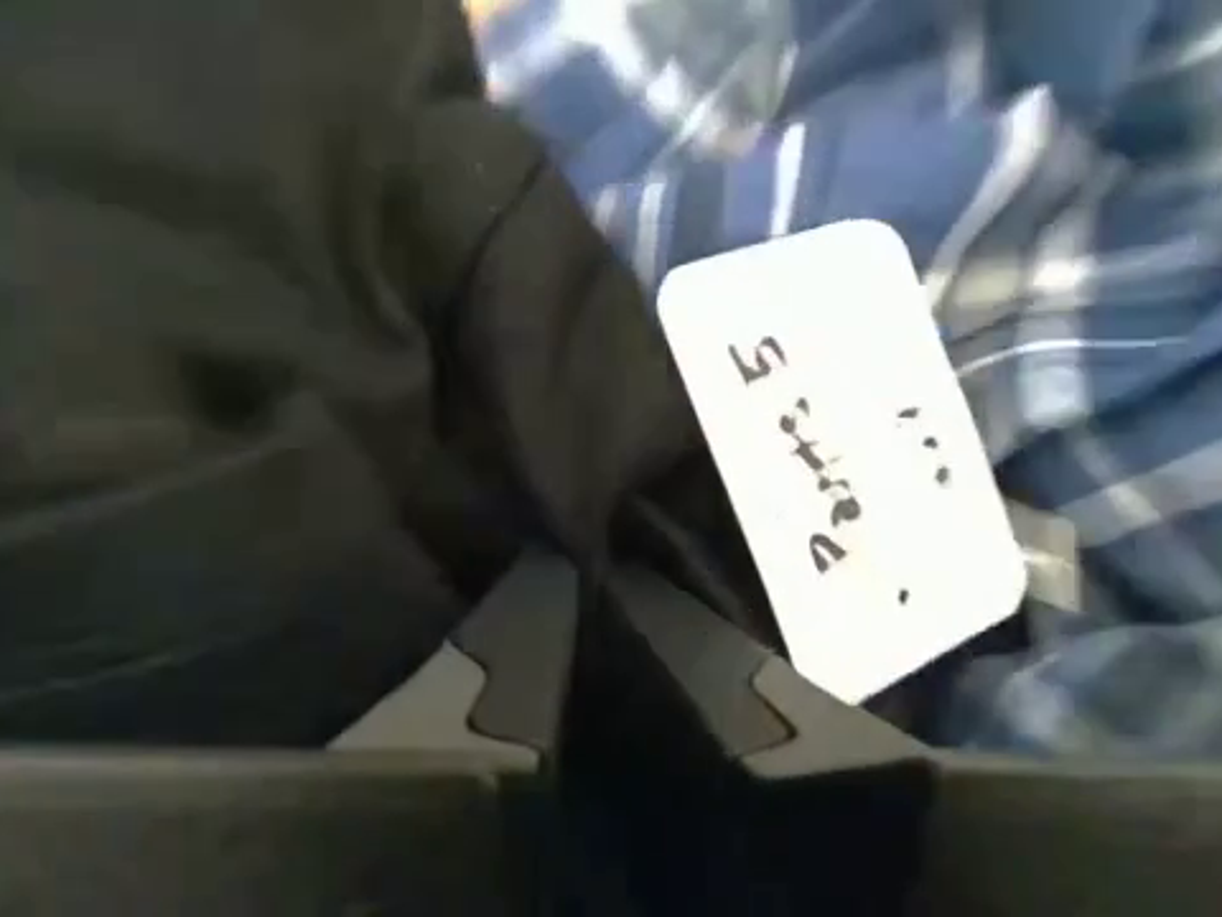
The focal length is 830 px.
[INFO] the white tag depth (from camera): 10.8cm
[INFO] the black garment depth (from camera): 10.8cm
[INFO] object length the white tag: 5.8cm
